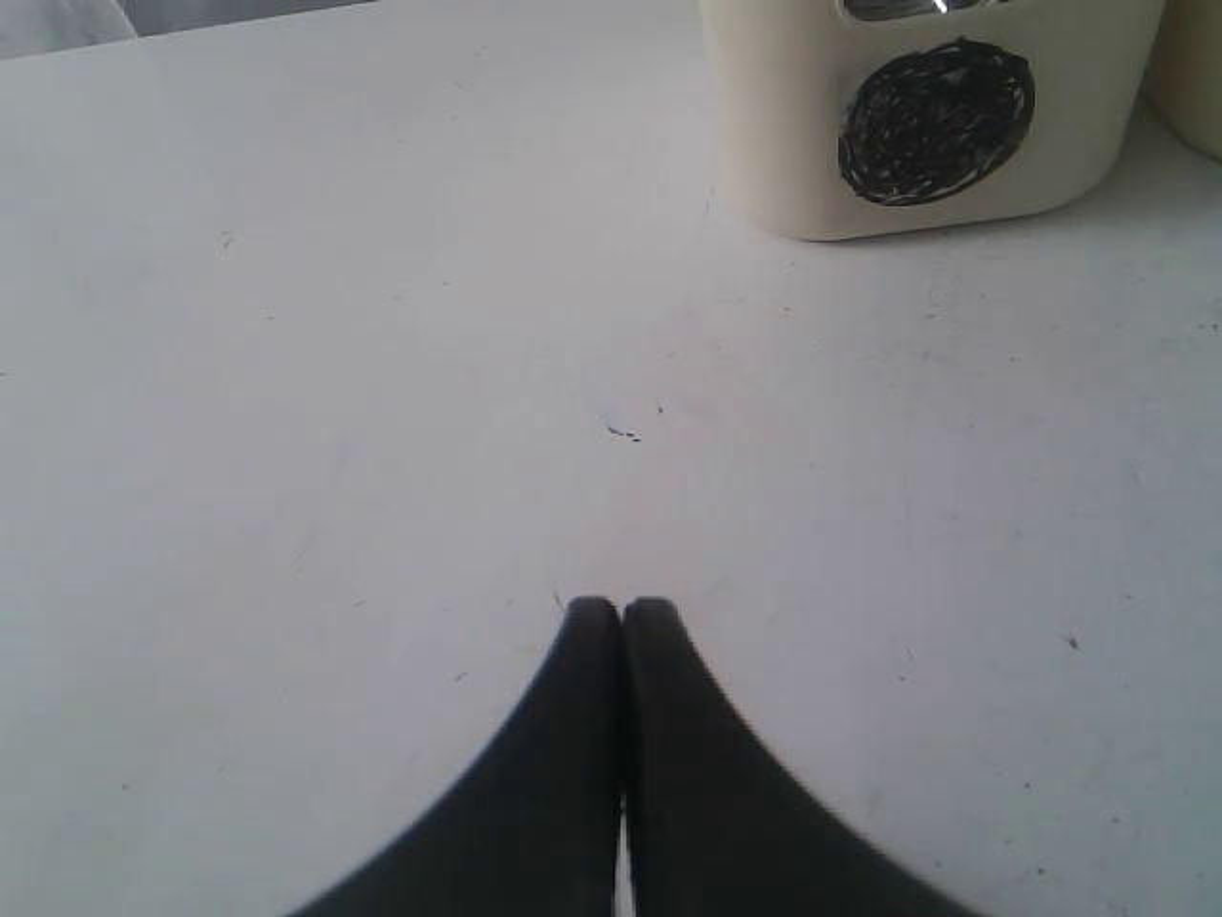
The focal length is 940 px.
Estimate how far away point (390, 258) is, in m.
0.420
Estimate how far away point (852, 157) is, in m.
0.339
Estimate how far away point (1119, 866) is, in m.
0.203
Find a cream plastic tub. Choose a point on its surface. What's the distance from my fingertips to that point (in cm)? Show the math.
Where the fingertips would meet: at (620, 666), depth ≈ 12.0 cm
Cream plastic tub: at (986, 113), depth ≈ 32.7 cm
Forward = object depth − fingertip depth = 32.7 − 12.0 = 20.7 cm
Right of the fingertips ≈ 12.9 cm
Down from the fingertips ≈ -13.6 cm
Total distance = √(forward² + right² + down²) = √(20.7² + 12.9² + (-13.6)²) = 27.9 cm
